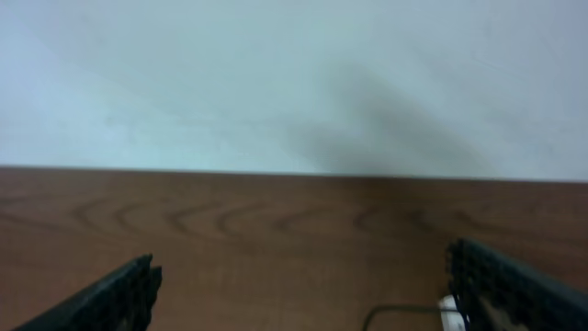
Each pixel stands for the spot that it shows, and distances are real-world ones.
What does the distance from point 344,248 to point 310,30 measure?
0.332 m

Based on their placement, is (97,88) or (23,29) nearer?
(23,29)

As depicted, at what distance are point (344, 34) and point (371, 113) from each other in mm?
132

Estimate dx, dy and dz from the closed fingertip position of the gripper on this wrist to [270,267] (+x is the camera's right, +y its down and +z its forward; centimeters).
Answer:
(-3.4, 13.1, 38.7)

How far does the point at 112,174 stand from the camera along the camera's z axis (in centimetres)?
62.8

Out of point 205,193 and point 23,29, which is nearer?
point 23,29

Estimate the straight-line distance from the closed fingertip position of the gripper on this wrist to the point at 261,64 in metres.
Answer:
0.335

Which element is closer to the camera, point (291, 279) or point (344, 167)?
point (291, 279)

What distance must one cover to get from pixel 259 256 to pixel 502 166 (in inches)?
17.28

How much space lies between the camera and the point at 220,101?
0.443m

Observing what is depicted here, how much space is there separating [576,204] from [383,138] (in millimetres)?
351

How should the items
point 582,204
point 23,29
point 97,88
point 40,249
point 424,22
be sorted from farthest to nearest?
point 40,249
point 582,204
point 97,88
point 23,29
point 424,22

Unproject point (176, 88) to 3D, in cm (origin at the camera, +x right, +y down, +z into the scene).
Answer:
(-16.6, -10.9, 43.1)

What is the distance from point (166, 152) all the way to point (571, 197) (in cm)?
71.9

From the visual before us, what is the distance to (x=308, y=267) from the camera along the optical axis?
47.6cm

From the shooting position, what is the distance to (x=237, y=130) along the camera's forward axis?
49.1 cm

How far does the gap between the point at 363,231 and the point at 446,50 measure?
11.75 inches

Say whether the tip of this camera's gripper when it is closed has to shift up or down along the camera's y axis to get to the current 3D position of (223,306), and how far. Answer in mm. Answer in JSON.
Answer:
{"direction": "down", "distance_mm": 182}

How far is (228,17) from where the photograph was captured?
33.8cm

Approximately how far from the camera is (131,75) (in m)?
0.418

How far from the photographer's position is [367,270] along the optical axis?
464 millimetres

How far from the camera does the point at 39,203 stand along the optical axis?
0.601 m

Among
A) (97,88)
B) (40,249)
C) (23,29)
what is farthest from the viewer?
(40,249)

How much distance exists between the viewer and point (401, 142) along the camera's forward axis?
1.570ft

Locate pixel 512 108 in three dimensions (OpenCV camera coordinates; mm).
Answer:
(302, -75, 404)

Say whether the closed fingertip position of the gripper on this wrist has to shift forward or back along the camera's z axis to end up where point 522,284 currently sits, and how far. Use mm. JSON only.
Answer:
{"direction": "back", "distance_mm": 32}

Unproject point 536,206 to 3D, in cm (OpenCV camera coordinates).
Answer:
(41.5, 7.2, 50.1)
